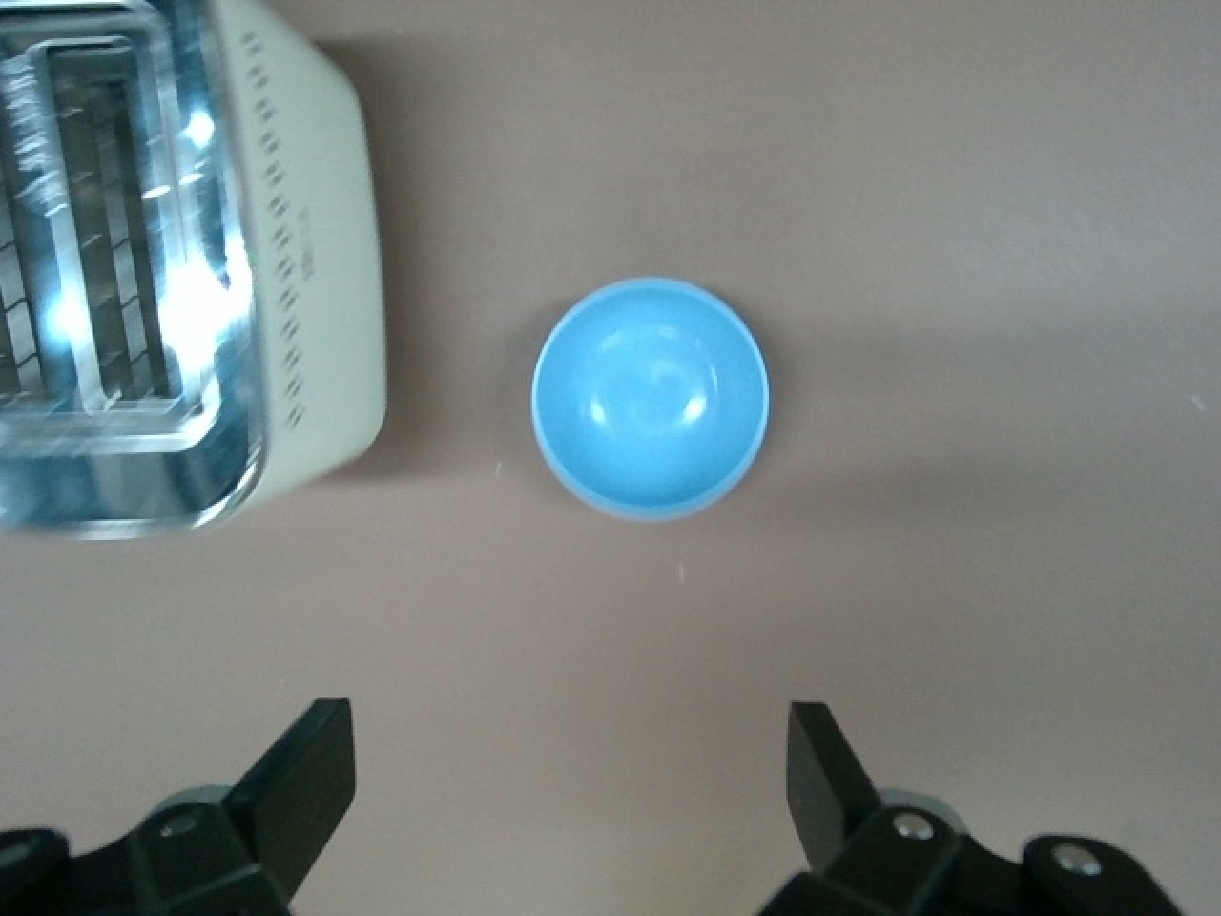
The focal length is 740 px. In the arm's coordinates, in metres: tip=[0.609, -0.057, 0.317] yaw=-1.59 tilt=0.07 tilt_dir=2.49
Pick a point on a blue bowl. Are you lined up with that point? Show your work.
Blue bowl: at (651, 397)
Spot straight below the gripper: (618, 503)
Error right in the image ≈ 0.020 m
Error up in the image ≈ 0.061 m
Image right, in the arm's axes = (cos(yaw), sin(yaw)) = (cos(-1.59), sin(-1.59)) = (-0.019, -1.000)
Image up, in the arm's axes = (-sin(yaw), cos(yaw)) = (1.000, -0.019)
Move = error right × image right + error up × image up = 0.020 × (-0.019, -1.000) + 0.061 × (1.000, -0.019) = (0.061, -0.021) m
Target = tip + move = (0.609, -0.057) + (0.061, -0.021) = (0.670, -0.078) m
Length of the move = √(0.061² + (-0.021)²) = 0.065 m
Lined up (within 0.02 m)? 0.065 ≥ 0.02, so no
